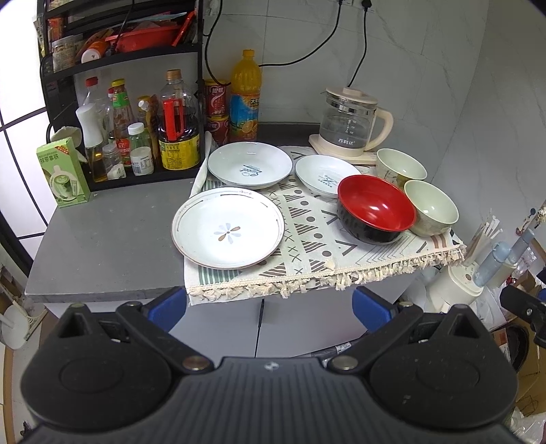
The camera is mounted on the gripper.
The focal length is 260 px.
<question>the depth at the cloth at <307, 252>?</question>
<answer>The distance between the lens and the cloth at <307, 252> is 444 millimeters.</answer>
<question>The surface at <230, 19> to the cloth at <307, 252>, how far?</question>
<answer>Taking depth into account, the surface at <230, 19> and the cloth at <307, 252> are 607 millimeters apart.</answer>
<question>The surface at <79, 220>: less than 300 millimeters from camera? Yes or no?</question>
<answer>No.</answer>
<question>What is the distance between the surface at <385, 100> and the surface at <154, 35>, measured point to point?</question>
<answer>The distance from the surface at <385, 100> to the surface at <154, 35> is 772 millimeters.</answer>
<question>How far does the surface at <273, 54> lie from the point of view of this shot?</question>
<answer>From where the picture was taken, the surface at <273, 54> is about 592 millimeters away.</answer>
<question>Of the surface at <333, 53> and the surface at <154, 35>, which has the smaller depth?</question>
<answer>Checking the surface at <333, 53> against the surface at <154, 35>, the one with less depth is the surface at <154, 35>.</answer>
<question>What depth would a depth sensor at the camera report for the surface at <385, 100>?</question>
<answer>In this image, the depth of the surface at <385, 100> is roughly 771 millimeters.</answer>
